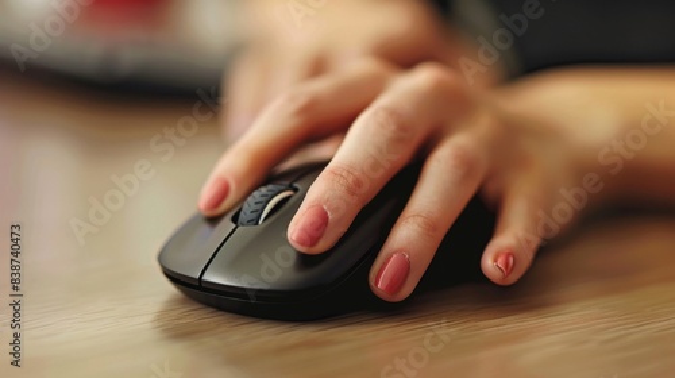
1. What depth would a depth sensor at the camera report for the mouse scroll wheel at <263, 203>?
The distance from the camera to the mouse scroll wheel at <263, 203> is 0.364 m.
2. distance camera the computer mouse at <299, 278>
From the lens, the computer mouse at <299, 278> is about 0.339 m away.
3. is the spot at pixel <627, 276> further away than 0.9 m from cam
No
